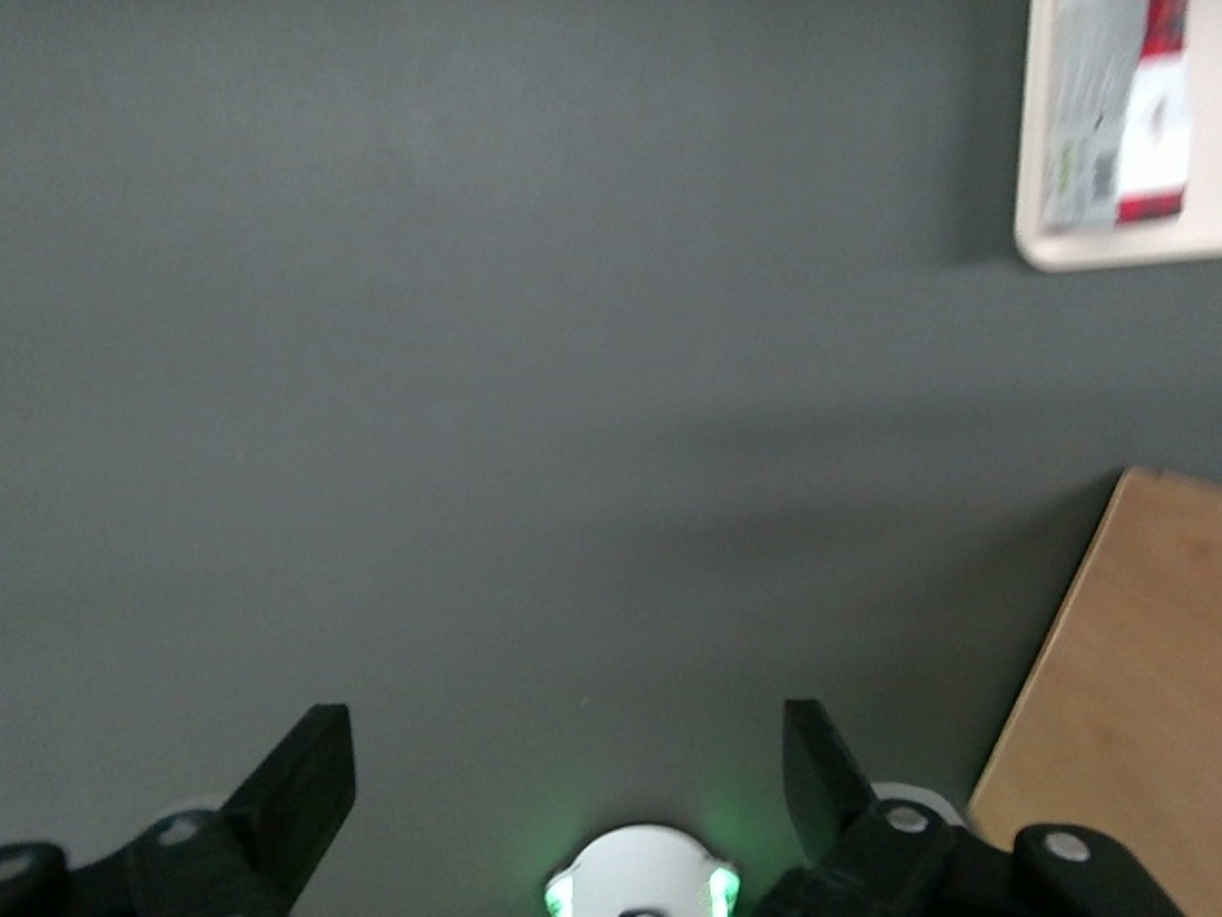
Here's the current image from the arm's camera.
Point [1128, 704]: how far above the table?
Its height is 11.7 cm.
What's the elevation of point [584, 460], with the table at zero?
Its height is 0.0 cm.
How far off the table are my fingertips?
I'd estimate 43.8 cm.
